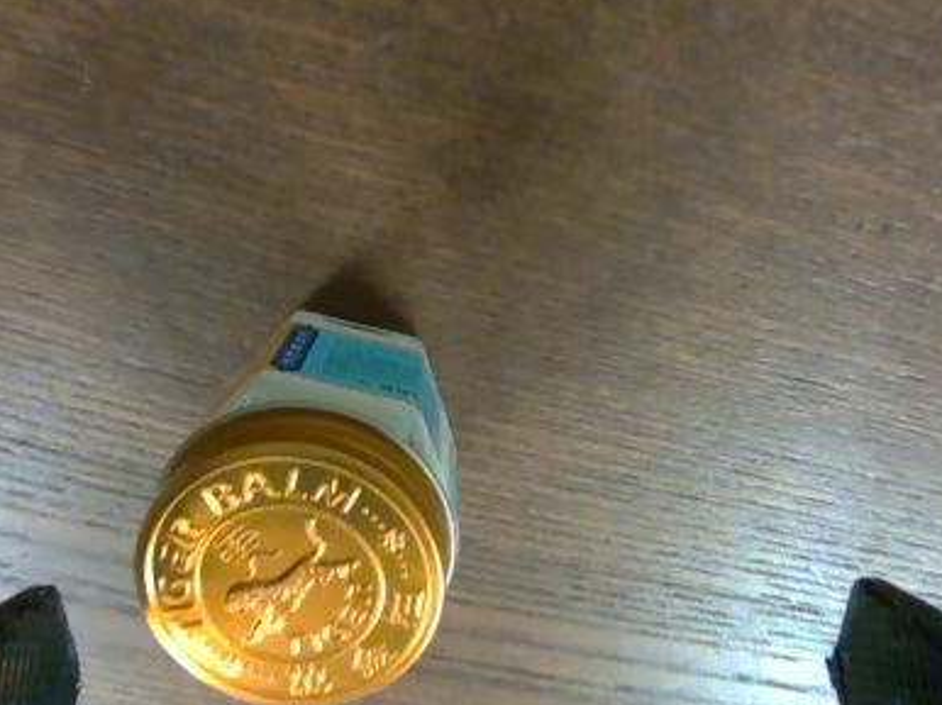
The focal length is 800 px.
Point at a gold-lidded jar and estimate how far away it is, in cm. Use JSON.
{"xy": [296, 550], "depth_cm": 9.7}
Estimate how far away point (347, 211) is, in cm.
13.7
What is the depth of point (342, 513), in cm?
9.6
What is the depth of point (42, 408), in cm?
14.8
